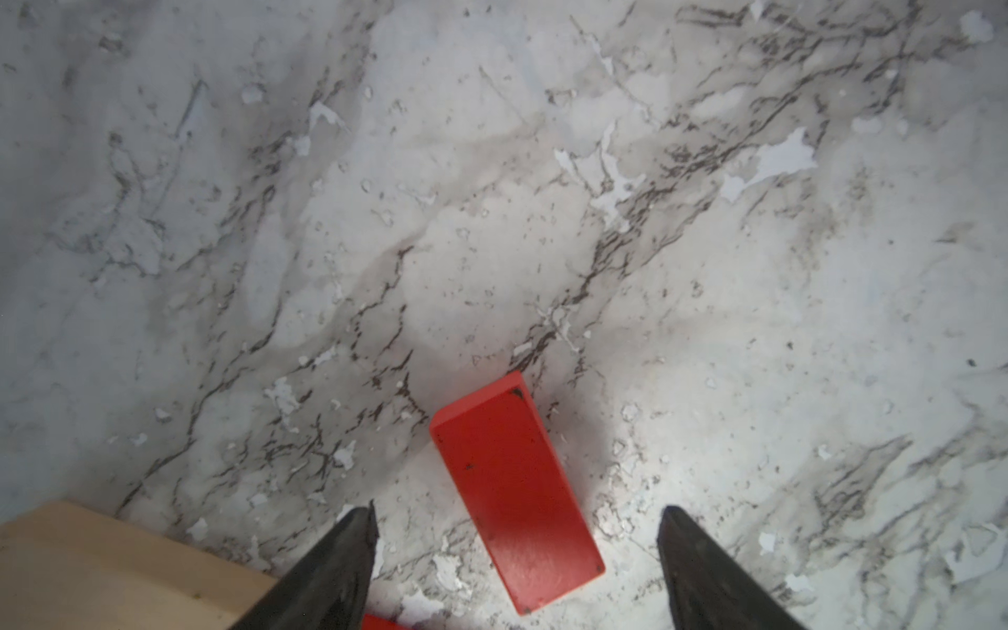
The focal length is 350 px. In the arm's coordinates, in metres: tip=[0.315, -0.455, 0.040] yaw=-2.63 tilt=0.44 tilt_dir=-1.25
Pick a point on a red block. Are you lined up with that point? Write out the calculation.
Red block: pixel (512, 491)
Spot straight below the gripper: (508, 516)
Offset right in the image ≈ 0.002 m
Offset up in the image ≈ 0.007 m
Image right, in the arm's axes = (cos(yaw), sin(yaw)) = (cos(-2.63), sin(-2.63)) = (-0.872, -0.490)
Image up, in the arm's axes = (-sin(yaw), cos(yaw)) = (0.490, -0.872)
Move = offset right × image right + offset up × image up = 0.002 × (-0.872, -0.490) + 0.007 × (0.490, -0.872) = (0.002, -0.007) m
Target = tip + move = (0.315, -0.455) + (0.002, -0.007) = (0.317, -0.462) m
Length of the move = √(0.002² + (-0.007)²) = 0.007 m
Lined up (within 0.02 m)? 0.007 < 0.02, so yes
